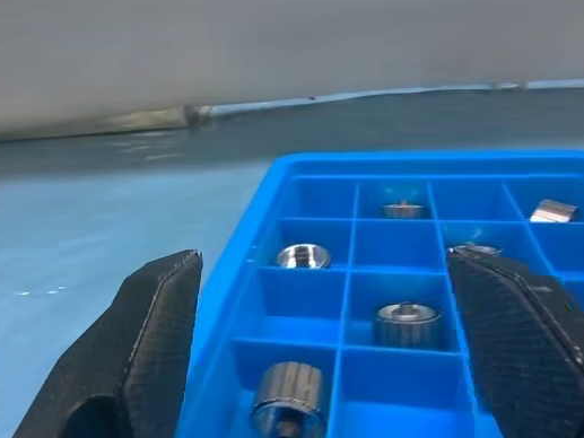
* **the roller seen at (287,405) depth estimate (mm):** 176
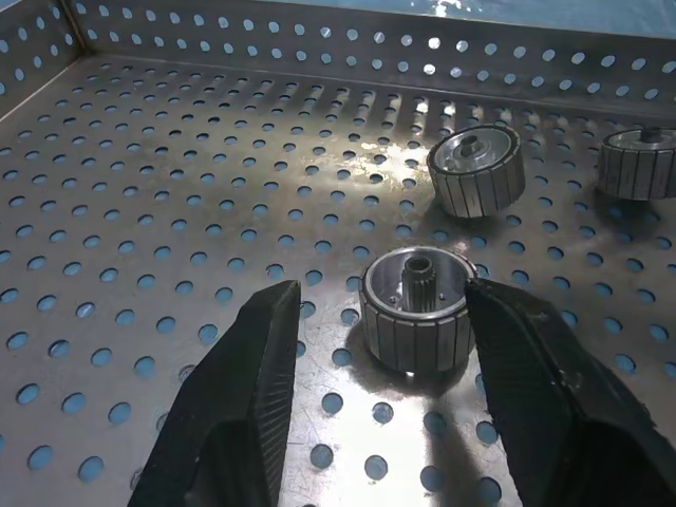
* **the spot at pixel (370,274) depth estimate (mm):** 126
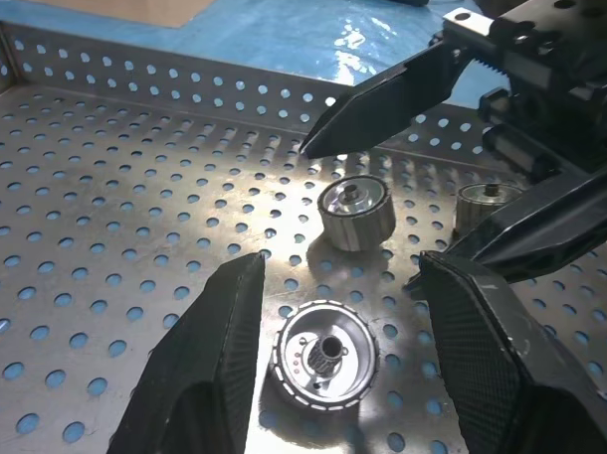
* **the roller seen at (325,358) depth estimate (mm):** 122
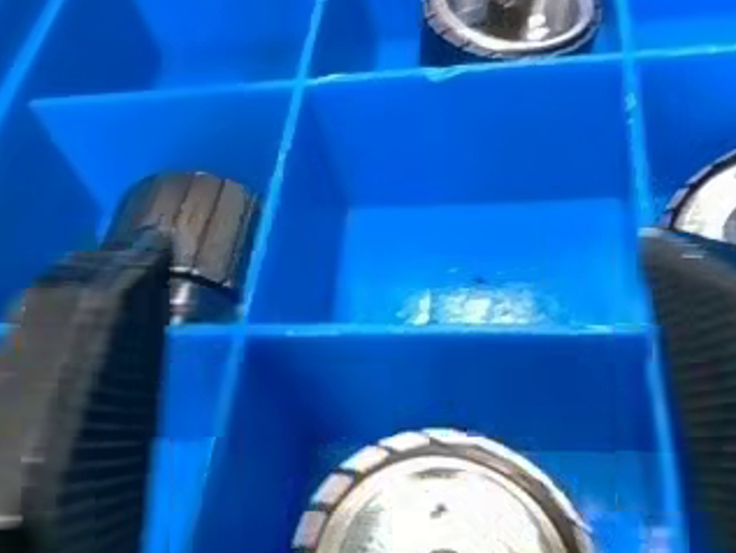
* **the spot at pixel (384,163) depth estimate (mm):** 170
